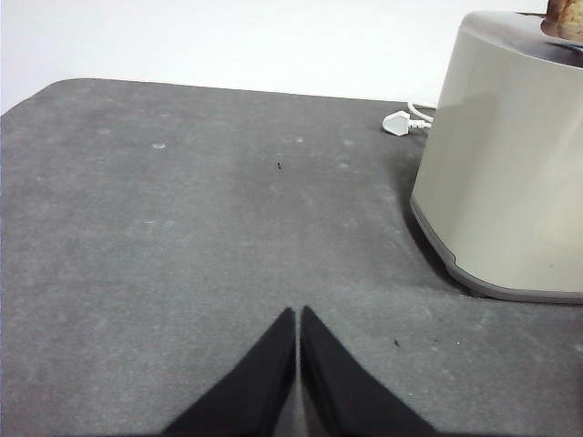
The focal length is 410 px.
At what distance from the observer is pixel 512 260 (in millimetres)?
282

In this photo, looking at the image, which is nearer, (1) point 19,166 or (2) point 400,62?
(1) point 19,166

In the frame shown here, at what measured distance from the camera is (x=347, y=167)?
492 mm

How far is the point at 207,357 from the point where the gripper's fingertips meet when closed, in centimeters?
14.8

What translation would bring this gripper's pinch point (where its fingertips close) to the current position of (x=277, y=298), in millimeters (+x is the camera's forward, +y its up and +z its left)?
(174, -27, 16)

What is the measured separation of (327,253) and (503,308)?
138mm

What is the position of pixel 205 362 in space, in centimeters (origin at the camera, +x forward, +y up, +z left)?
(24.6, -8.6, 5.5)

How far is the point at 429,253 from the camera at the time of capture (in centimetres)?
35.9

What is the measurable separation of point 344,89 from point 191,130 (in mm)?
305

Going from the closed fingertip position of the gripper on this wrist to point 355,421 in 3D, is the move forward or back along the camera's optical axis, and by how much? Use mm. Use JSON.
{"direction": "back", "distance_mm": 55}

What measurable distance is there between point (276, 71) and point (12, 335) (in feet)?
1.84

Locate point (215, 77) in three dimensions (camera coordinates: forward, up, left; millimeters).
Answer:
(691, 236, 138)

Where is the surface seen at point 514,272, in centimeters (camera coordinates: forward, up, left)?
(28.7, -3.7, -14.9)

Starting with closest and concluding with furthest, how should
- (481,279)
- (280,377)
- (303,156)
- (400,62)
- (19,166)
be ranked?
(280,377), (481,279), (19,166), (303,156), (400,62)

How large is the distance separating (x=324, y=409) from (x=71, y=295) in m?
0.26

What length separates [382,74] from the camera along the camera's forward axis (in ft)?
2.33

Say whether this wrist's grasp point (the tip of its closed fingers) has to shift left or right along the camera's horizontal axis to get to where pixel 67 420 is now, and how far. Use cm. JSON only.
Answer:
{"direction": "left", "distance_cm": 11.8}

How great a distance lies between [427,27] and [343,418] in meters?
0.72

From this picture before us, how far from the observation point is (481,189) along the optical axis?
278 millimetres

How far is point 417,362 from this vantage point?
0.26 metres

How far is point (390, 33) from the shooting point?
0.67 metres

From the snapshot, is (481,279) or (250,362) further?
(481,279)

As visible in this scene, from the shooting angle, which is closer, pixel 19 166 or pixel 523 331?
pixel 523 331

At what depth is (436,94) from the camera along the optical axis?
0.74m

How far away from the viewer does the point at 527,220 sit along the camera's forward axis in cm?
26.4

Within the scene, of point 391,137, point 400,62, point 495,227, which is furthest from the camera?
point 400,62

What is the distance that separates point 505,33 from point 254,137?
342mm
